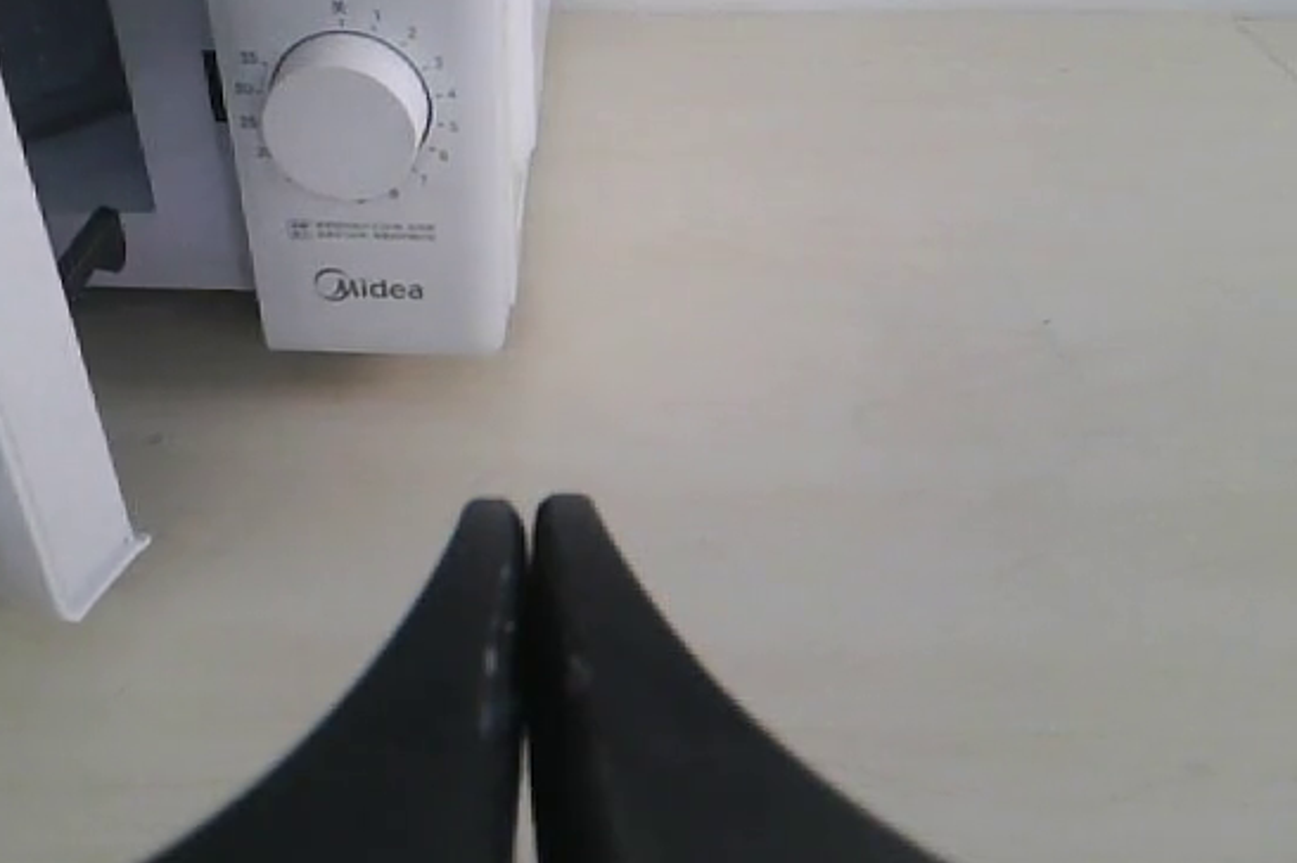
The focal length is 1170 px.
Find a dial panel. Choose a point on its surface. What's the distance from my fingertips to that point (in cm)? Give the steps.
Where the fingertips would meet: pixel (529, 578), depth: about 12.0 cm
Dial panel: pixel (347, 117), depth: about 32.3 cm
Forward = object depth - fingertip depth = 32.3 - 12.0 = 20.3 cm
Right of the fingertips: about -5.1 cm
Down from the fingertips: about -7.4 cm
Straight-line distance = sqrt(forward^2 + right^2 + down^2) = sqrt(20.3^2 + (-5.1)^2 + (-7.4)^2) = 22.2 cm
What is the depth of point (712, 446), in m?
0.382
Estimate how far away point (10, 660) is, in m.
0.316
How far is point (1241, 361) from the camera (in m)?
0.417
